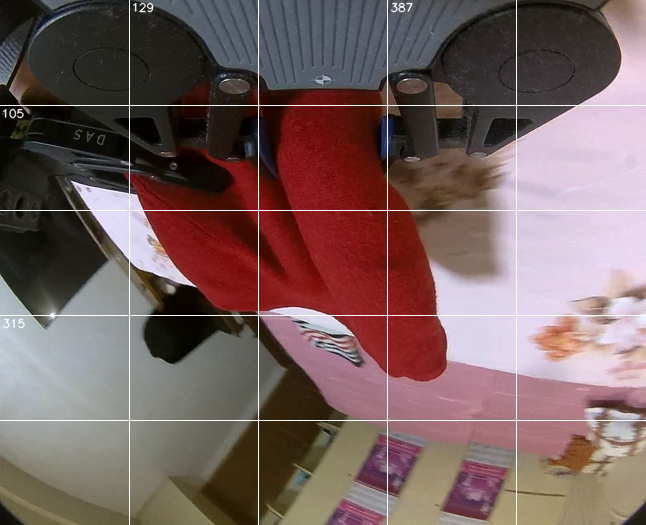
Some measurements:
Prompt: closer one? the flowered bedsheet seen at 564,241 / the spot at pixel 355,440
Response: I'd say the flowered bedsheet seen at 564,241.

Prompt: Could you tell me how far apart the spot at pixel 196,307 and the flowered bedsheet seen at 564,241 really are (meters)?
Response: My estimate is 2.54 metres.

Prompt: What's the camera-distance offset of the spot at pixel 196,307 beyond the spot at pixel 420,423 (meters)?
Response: The gap is 0.96 metres.

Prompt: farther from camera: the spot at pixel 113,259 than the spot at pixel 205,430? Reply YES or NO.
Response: NO

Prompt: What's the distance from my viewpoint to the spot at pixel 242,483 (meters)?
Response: Estimated at 2.35 metres.

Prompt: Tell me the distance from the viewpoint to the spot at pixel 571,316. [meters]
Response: Somewhere near 0.26 metres.

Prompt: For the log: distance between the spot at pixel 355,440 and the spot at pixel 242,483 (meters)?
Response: I'd say 1.43 metres.

